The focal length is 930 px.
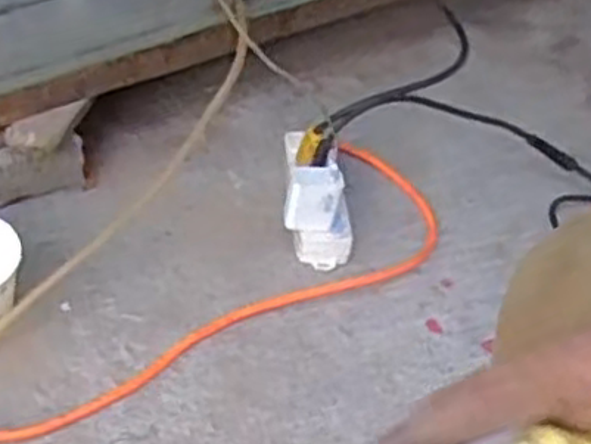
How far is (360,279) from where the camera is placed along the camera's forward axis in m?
0.878

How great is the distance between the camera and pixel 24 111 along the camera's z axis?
0.854m

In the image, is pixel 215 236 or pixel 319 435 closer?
pixel 319 435

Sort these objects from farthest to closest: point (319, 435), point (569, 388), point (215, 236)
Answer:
point (215, 236), point (319, 435), point (569, 388)

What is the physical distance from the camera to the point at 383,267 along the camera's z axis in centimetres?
90.2

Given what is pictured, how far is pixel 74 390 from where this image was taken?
750 millimetres

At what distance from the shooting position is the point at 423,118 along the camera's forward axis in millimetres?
1086

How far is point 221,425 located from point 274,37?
44.8cm

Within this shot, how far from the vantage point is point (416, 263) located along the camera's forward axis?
36.27 inches

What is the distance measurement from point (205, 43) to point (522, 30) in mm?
504

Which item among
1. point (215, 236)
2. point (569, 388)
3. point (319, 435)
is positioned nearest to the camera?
point (569, 388)

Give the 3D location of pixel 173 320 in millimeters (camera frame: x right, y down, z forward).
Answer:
(-109, 88, 825)

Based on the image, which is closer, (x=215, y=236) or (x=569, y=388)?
(x=569, y=388)

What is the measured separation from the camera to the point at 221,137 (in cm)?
101.3

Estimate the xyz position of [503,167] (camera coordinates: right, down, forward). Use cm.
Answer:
(22.4, -5.8, 106.2)

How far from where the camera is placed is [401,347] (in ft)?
2.781

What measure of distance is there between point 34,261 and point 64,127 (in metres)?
0.139

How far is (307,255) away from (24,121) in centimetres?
29.6

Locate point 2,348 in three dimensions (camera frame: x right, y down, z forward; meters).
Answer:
(-0.250, 0.108, 0.767)

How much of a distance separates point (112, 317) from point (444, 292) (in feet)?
1.042

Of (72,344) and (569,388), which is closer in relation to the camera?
(569,388)

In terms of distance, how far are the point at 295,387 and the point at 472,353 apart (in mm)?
167

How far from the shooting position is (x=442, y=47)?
4.146ft
